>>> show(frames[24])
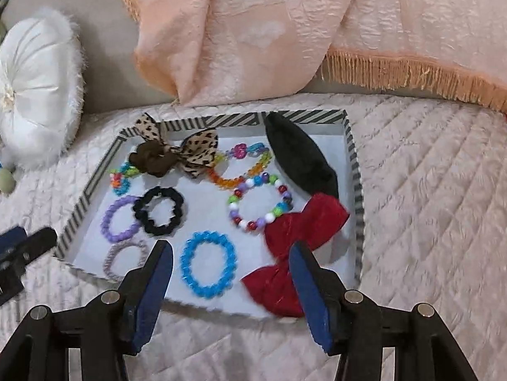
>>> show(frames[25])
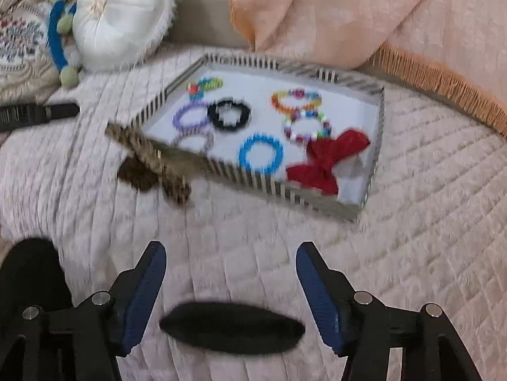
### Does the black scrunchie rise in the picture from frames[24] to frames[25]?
Yes.

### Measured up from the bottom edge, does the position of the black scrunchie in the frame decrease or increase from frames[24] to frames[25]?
Increase.

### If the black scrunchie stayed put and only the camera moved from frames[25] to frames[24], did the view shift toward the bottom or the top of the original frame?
The top.

